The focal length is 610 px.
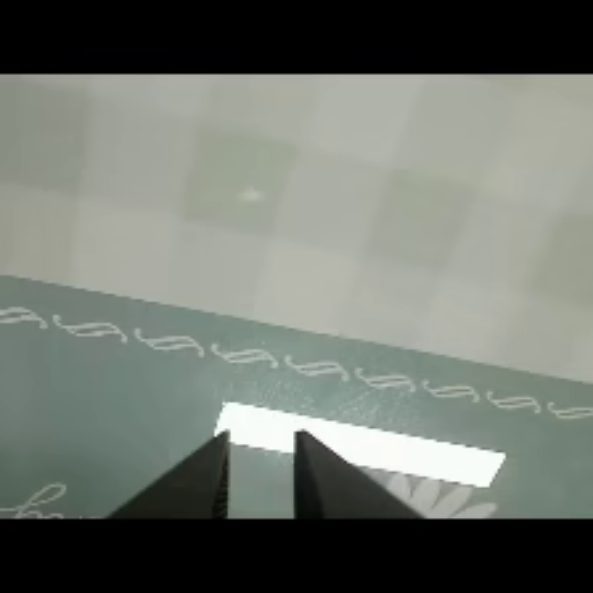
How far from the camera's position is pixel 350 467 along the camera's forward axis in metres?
0.162

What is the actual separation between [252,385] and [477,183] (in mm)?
136

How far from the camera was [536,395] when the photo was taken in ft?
1.028

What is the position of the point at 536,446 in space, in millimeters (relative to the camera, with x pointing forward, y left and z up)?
(330, -151, -62)

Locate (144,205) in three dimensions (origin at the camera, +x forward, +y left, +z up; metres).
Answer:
(0.248, 0.046, 0.051)

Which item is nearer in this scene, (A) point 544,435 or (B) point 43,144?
(B) point 43,144

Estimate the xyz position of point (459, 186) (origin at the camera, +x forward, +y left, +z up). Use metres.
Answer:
(0.256, -0.085, 0.061)

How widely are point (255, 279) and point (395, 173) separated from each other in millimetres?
74

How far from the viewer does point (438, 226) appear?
0.865 ft

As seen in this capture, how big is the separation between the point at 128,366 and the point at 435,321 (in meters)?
0.147

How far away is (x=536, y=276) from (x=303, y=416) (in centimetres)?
12.9

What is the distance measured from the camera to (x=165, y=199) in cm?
24.8

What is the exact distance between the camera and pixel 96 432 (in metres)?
0.304

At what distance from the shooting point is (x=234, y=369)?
0.292 metres

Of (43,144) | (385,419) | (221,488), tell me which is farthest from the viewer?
(385,419)

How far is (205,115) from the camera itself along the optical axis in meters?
0.233

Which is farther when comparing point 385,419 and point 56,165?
point 385,419

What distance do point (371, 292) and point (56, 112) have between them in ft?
0.494

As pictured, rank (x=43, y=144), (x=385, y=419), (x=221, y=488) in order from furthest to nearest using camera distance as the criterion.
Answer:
(x=385, y=419) → (x=43, y=144) → (x=221, y=488)

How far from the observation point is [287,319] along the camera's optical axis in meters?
0.280

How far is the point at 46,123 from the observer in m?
0.229

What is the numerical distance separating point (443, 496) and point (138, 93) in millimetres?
261

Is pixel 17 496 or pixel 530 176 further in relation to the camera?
pixel 17 496
